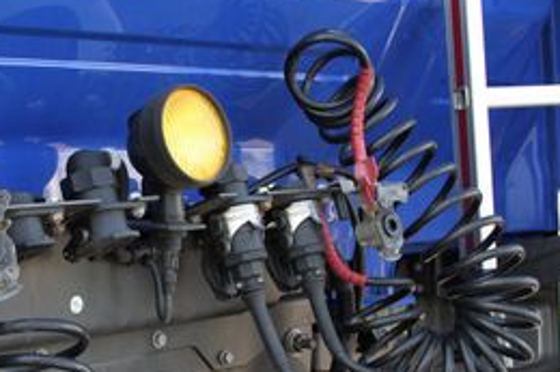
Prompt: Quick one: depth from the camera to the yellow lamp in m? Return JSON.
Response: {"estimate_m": 1.82}

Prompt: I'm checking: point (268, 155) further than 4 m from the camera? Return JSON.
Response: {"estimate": false}

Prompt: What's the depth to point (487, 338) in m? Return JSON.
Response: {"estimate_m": 2.10}

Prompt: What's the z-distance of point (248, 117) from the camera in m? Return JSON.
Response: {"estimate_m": 2.23}

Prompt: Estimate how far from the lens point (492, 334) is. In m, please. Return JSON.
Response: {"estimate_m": 2.10}

